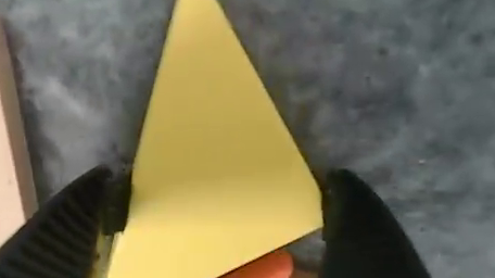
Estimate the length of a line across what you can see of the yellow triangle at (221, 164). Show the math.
Actual size ≈ 4.1 cm
Opposite edges: (140, 144), (317, 188)
Size in pixels = √((317 - 140)² + (188 - 144)²) = 182 px
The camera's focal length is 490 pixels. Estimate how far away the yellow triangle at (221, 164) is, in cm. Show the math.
Depth = focal length · actual size / size in pixels = 490 · 4.1 / 182 = 11.0 cm
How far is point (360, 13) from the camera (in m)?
0.102
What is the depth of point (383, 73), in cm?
10.6
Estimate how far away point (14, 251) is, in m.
0.089
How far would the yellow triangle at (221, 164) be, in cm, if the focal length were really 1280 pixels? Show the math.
Depth = focal length · actual size / size in pixels = 1280 · 4.1 / 182 = 28.8 cm
